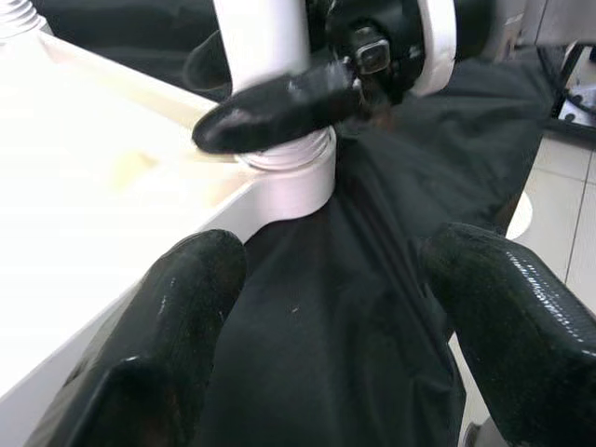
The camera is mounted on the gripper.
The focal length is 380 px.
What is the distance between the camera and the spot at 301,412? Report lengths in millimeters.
roughly 152 millimeters

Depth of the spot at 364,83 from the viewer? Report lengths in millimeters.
roughly 157 millimeters

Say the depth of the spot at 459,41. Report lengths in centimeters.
roughly 15 centimeters

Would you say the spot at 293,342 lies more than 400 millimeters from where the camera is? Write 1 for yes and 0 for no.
0

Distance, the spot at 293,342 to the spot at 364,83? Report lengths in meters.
roughly 0.11 meters

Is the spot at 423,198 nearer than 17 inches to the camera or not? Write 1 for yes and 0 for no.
1

